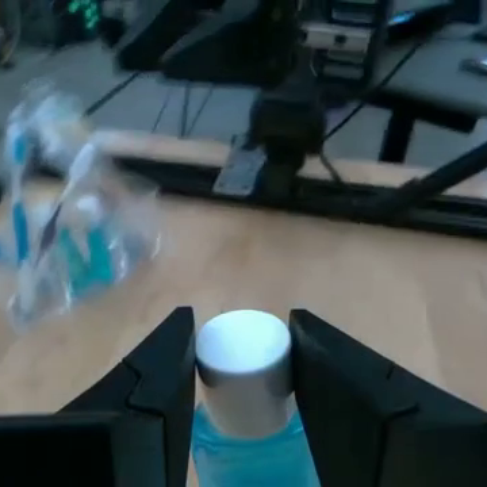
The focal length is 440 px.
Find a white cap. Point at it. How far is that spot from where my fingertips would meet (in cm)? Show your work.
Where the fingertips would meet: pixel (242, 324), depth ≈ 11.0 cm
White cap: pixel (242, 340), depth ≈ 9.9 cm
Forward = object depth - fingertip depth = 9.9 - 11.0 = -1.1 cm
Right of the fingertips ≈ -0.1 cm
Down from the fingertips ≈ 0.2 cm
Distance = sqrt(forward^2 + right^2 + down^2) = sqrt((-1.1)^2 + (-0.1)^2 + 0.2^2) = 1.1 cm
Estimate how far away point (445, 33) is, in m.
1.024
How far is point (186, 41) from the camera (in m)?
0.203
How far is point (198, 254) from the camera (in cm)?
50.1
